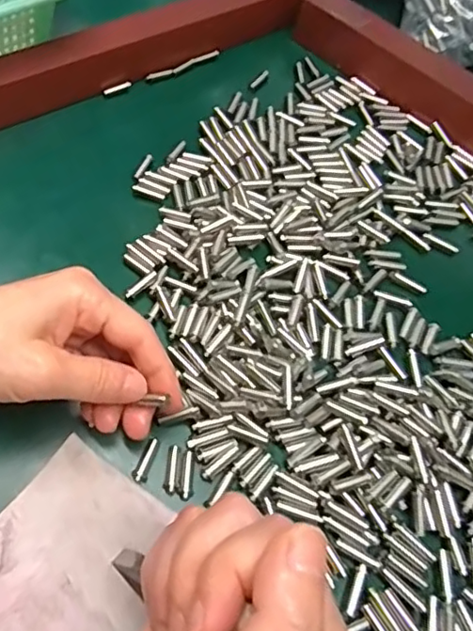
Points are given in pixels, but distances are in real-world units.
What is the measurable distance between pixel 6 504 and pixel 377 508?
168mm

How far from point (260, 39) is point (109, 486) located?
34.8 cm

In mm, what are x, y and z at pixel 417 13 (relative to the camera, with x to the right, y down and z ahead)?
(133, -226, 438)

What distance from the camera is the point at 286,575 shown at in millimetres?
175

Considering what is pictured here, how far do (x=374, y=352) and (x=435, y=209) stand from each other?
0.375ft

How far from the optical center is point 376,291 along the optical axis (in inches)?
14.06

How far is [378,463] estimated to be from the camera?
311 millimetres

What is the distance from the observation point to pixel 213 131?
0.391m

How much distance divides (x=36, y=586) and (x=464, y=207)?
1.061 ft

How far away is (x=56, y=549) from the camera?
266 millimetres

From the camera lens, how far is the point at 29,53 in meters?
0.349

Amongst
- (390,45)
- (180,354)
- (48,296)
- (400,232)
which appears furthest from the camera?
(390,45)

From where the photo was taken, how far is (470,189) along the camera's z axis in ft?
1.323

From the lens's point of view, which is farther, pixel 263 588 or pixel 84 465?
pixel 84 465

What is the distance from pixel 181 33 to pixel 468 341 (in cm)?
26.7

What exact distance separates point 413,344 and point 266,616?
7.99 inches

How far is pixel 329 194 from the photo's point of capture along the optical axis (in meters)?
0.381

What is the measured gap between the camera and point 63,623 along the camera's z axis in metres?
0.256

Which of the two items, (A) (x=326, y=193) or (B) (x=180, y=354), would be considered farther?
(A) (x=326, y=193)

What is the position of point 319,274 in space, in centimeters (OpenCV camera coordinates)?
(4.6, -2.6, 35.3)

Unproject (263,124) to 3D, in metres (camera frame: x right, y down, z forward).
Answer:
(0.018, -0.133, 0.400)

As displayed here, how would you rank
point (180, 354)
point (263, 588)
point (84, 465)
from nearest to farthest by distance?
point (263, 588)
point (84, 465)
point (180, 354)

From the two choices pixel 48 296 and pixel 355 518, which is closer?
pixel 48 296
